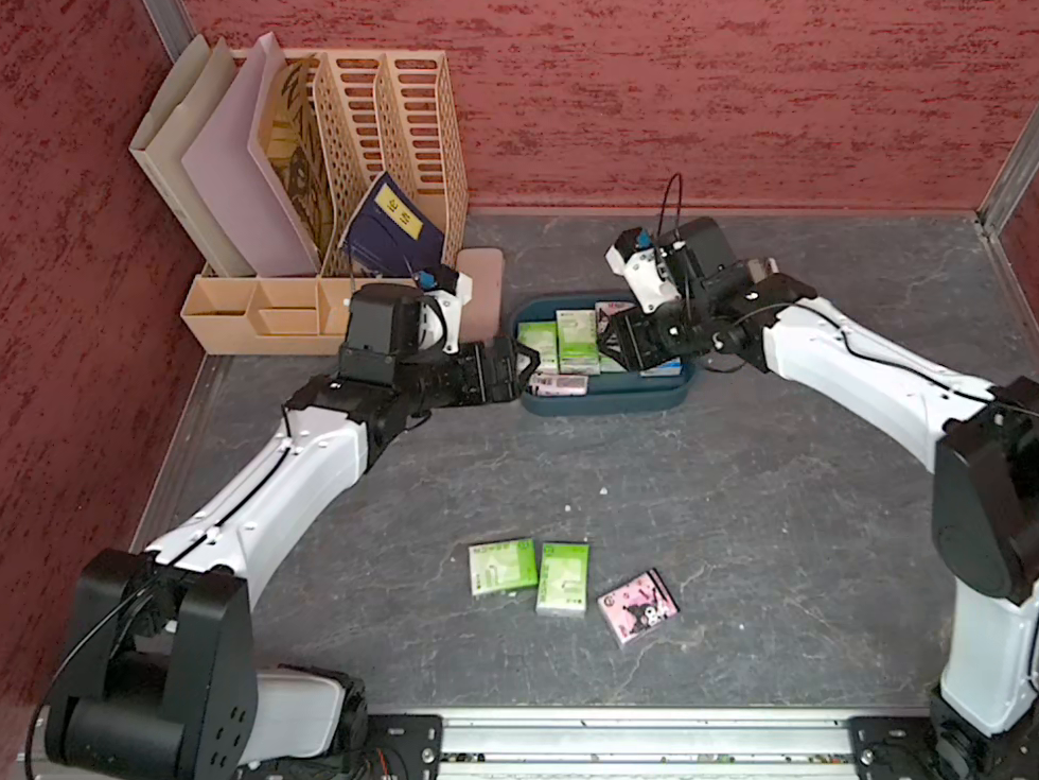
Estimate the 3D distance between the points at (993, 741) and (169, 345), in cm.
101.7
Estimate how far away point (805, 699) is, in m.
0.793
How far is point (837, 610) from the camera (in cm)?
85.5
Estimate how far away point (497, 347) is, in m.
0.784
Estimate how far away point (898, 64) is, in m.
1.063
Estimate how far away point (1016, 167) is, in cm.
117.2
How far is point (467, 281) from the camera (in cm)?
81.6
